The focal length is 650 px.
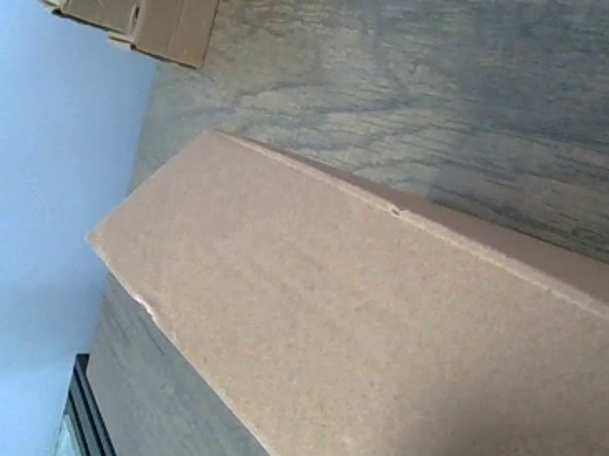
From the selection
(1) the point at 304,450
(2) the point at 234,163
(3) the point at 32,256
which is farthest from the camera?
(3) the point at 32,256

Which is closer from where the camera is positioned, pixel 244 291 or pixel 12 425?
pixel 244 291

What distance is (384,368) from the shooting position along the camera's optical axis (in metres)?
0.105

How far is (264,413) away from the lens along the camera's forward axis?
11.7 cm

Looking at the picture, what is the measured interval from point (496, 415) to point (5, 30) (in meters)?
0.631

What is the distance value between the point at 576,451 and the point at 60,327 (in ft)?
2.308

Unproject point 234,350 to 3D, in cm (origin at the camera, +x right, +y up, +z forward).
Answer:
(-1.4, -2.5, 13.3)

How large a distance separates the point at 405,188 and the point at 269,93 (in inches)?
6.01

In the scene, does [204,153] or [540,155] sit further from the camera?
[540,155]

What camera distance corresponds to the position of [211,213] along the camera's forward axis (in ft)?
0.555

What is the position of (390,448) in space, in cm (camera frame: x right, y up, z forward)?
(1.3, -3.4, 9.6)

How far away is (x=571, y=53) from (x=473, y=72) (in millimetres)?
43

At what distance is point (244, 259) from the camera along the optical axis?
0.149 m

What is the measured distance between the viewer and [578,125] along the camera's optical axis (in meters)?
0.200

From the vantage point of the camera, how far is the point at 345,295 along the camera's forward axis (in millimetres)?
119

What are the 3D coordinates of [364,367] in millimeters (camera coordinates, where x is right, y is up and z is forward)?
(10, -24, 108)

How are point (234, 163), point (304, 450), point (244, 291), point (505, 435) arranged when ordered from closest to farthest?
1. point (505, 435)
2. point (304, 450)
3. point (244, 291)
4. point (234, 163)

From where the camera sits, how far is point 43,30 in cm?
62.0

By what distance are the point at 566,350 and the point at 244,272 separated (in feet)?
0.258

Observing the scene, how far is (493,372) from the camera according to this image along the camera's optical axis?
0.090 metres

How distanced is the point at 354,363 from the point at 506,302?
0.096 ft

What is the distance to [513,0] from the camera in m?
0.233

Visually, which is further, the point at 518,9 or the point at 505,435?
the point at 518,9
